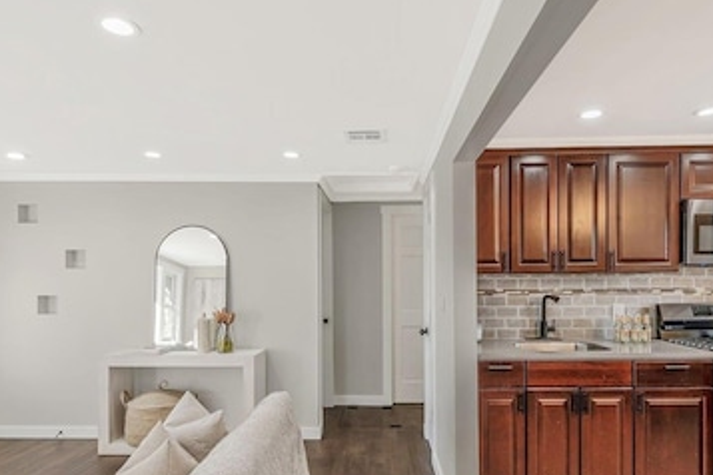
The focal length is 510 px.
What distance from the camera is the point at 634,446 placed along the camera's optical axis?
285cm

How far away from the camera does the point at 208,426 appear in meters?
2.00

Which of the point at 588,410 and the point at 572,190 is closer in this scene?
the point at 588,410

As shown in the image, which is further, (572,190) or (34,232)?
(34,232)

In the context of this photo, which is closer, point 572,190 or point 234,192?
point 572,190

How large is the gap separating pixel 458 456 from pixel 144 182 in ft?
11.5

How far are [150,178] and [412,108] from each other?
108 inches

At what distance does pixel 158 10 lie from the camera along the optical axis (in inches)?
76.8

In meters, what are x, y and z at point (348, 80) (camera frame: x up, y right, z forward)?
(0.73, -0.03, 2.53)

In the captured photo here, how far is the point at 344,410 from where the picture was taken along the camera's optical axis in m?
5.29

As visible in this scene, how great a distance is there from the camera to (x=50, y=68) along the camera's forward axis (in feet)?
8.07

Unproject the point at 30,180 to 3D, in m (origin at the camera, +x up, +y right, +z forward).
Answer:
(0.46, -2.80, 4.63)

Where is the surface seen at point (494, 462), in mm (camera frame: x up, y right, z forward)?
(-1332, 818, 2883)

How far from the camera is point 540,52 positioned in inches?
61.2

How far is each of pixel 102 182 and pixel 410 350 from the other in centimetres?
340

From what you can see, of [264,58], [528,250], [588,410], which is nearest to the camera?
[264,58]

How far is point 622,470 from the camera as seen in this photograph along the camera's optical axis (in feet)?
9.31

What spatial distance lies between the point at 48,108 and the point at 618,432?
3724 millimetres

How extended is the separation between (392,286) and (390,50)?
3.62m

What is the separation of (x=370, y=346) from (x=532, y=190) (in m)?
2.80

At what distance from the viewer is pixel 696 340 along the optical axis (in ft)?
10.5

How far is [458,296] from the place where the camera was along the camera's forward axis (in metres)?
2.77

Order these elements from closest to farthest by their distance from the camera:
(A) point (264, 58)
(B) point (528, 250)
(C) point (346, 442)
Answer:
(A) point (264, 58)
(B) point (528, 250)
(C) point (346, 442)
